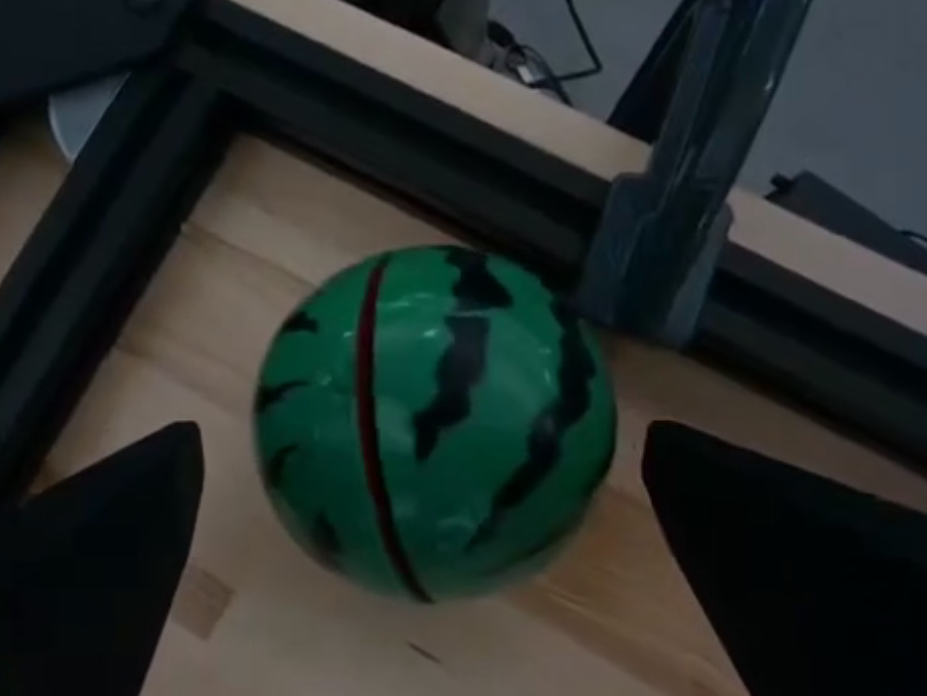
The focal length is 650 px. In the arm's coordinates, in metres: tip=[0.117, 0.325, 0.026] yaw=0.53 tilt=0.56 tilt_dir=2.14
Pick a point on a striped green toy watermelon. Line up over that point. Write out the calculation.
Striped green toy watermelon: at (429, 425)
Going straight down, the gripper lands at: (428, 459)
Error right in the picture ≈ -0.001 m
Error up in the picture ≈ 0.005 m
Picture right, in the arm's axes = (cos(yaw), sin(yaw)) = (cos(0.53), sin(0.53)) = (0.863, 0.506)
Picture up, in the arm's axes = (-sin(yaw), cos(yaw)) = (-0.506, 0.863)
Move = error right × picture right + error up × picture up = -0.001 × (0.863, 0.506) + 0.005 × (-0.506, 0.863) = (-0.003, 0.004) m
Target = tip + move = (0.117, 0.325) + (-0.003, 0.004) = (0.114, 0.329) m
Length of the move = √((-0.003)² + 0.004²) = 0.005 m
Lined up already (within 0.02 m)? 0.005 < 0.02, so yes
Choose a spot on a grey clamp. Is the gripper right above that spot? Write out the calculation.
Grey clamp: at (666, 218)
Going straight down, the gripper lands at: (428, 459)
Error right in the picture ≈ 0.046 m
Error up in the picture ≈ 0.045 m
Picture right, in the arm's axes = (cos(yaw), sin(yaw)) = (cos(0.53), sin(0.53)) = (0.863, 0.506)
Picture up, in the arm's axes = (-sin(yaw), cos(yaw)) = (-0.506, 0.863)
Move = error right × picture right + error up × picture up = 0.046 × (0.863, 0.506) + 0.045 × (-0.506, 0.863) = (0.017, 0.062) m
Target = tip + move = (0.117, 0.325) + (0.017, 0.062) = (0.134, 0.387) m
Length of the move = √(0.017² + 0.062²) = 0.064 m
Lined up (within 0.02 m)? 0.064 ≥ 0.02, so no
